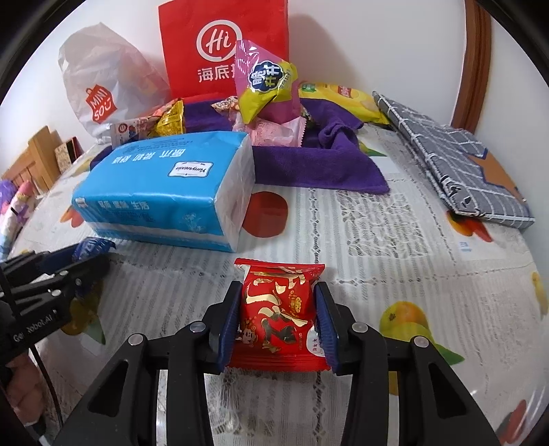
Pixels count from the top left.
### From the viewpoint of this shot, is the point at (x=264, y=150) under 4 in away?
No

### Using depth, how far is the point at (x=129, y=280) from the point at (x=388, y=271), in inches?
7.7 in

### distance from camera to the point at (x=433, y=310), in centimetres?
11.3 cm

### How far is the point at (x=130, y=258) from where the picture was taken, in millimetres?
144 mm

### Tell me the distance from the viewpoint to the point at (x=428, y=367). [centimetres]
4.8 cm

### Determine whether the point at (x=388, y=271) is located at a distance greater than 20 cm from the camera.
No

